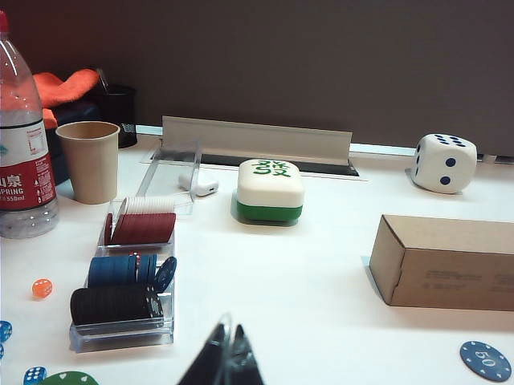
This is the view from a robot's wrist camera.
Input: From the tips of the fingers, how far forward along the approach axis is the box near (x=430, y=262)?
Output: approx. 20.4 cm
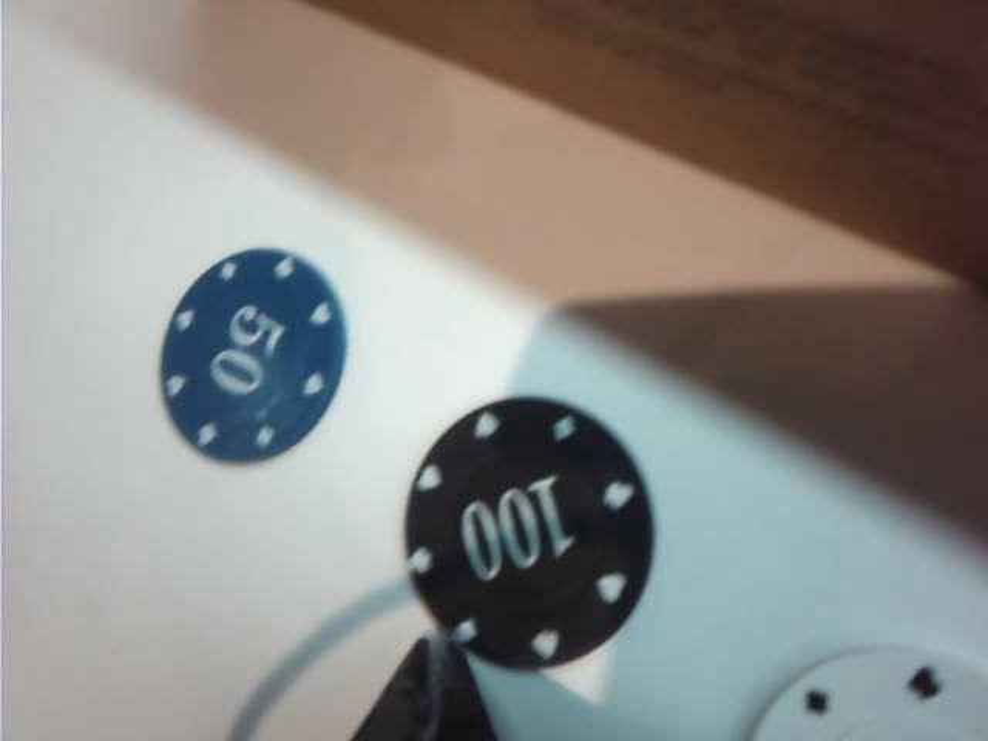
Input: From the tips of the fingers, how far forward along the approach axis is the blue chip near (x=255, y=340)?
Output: approx. 4.8 cm
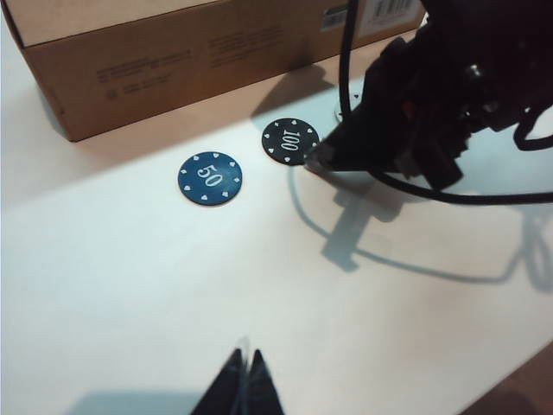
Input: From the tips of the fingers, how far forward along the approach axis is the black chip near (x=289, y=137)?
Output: approx. 18.9 cm
